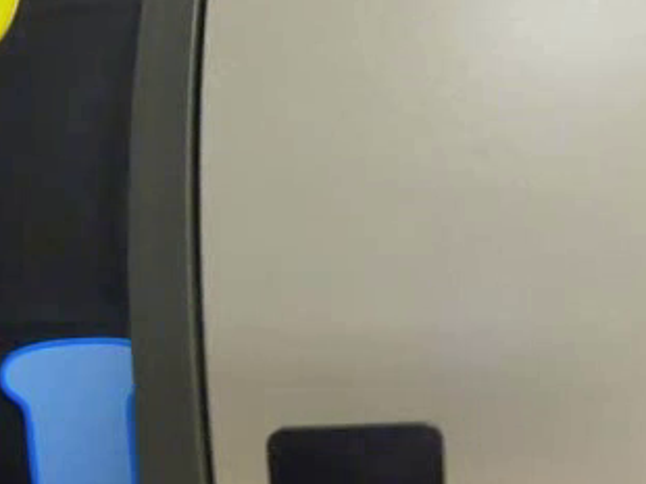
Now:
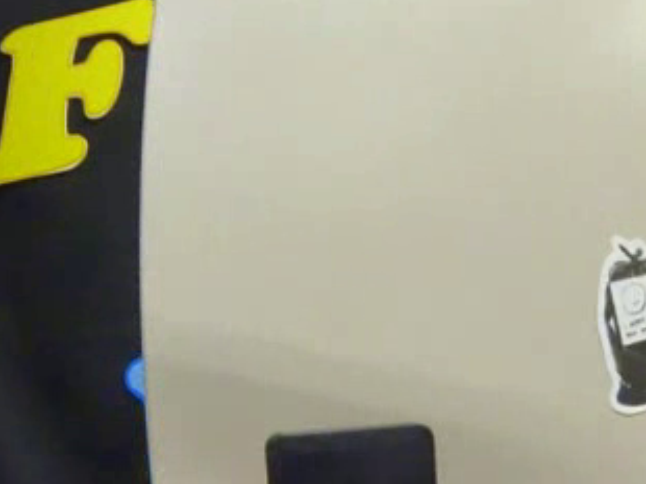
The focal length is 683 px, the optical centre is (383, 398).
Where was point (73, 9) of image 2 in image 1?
out of view
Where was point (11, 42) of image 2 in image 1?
out of view
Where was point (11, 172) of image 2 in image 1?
out of view
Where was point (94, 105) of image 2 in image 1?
out of view
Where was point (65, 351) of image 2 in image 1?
out of view
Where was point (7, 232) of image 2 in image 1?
out of view
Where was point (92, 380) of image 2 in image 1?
out of view
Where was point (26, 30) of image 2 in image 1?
out of view
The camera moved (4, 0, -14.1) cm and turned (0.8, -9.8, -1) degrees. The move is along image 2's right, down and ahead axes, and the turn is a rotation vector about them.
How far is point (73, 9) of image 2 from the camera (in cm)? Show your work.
Match in image 1: out of view, so can't triangulate
Depth ~ 78.6 cm
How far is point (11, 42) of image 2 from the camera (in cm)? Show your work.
Match in image 1: out of view, so can't triangulate
Depth ~ 78.9 cm
